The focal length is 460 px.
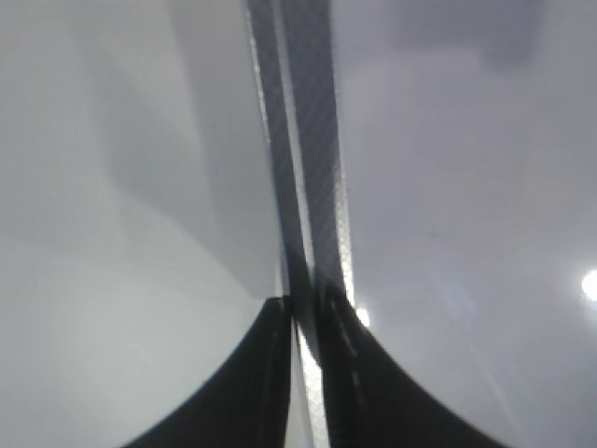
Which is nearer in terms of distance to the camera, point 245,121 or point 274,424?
point 274,424

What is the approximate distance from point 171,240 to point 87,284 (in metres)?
0.025

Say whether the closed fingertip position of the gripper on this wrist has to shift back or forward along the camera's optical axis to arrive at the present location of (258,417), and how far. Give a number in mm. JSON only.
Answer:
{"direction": "back", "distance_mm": 52}

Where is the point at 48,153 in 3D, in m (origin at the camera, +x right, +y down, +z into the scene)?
(-0.056, -0.012, 0.104)

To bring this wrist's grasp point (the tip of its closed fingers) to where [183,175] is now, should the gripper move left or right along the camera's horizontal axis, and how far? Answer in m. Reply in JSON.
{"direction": "left", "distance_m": 0.030}

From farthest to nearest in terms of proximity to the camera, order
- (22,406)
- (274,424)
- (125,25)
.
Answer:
(22,406) → (125,25) → (274,424)

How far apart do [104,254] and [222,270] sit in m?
0.029

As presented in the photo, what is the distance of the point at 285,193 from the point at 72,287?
0.060 metres

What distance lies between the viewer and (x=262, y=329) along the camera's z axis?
97 millimetres

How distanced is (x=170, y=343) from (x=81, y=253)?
3.5 cm

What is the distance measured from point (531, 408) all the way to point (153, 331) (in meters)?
0.132

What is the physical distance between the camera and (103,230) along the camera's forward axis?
0.113 meters

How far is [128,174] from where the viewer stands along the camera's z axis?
0.354 feet

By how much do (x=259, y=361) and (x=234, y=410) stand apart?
15 millimetres

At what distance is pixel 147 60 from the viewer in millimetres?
98

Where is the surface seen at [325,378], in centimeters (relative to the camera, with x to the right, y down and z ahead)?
(0.6, 3.9, 10.7)

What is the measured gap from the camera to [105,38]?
9.5 cm

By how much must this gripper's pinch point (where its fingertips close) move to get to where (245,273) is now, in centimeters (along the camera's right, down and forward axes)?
(-1.7, -1.8, 0.5)

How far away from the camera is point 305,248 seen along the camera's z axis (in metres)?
0.125

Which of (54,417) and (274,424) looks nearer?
(274,424)

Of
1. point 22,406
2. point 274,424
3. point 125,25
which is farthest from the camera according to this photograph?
point 22,406

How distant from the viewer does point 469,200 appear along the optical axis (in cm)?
12.2

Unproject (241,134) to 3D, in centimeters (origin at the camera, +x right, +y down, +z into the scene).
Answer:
(-1.4, -1.8, 11.3)

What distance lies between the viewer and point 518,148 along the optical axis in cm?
11.7

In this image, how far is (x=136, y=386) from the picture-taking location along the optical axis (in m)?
0.134

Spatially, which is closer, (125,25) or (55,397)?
(125,25)

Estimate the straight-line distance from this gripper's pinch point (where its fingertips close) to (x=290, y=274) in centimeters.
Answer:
1.9
